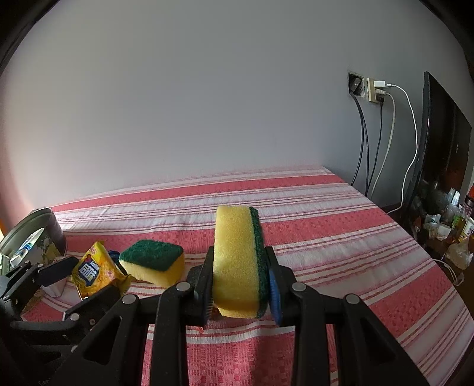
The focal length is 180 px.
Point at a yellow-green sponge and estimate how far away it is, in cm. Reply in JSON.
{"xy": [240, 271], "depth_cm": 9.5}
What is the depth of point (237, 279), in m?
0.092
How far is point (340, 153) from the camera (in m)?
0.418
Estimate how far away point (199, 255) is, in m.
0.214
